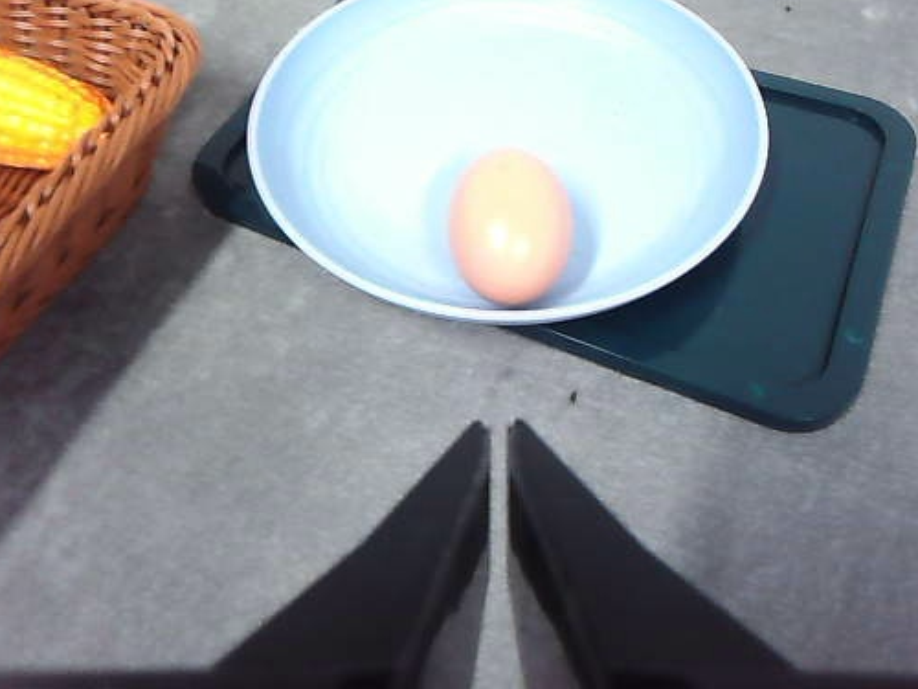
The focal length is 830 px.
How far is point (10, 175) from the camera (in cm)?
33.2
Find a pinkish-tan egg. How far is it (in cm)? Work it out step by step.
Location: (509, 206)
Edges: (450, 227), (571, 227)
Size in pixels = 571 − 450 = 121 px
Physical size ≈ 4.1 cm
Distance = focal length × physical size ÷ size in pixels = 830 × 4.1 ÷ 121 = 28.1 cm
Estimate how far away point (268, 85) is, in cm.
32.9
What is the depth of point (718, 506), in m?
0.259
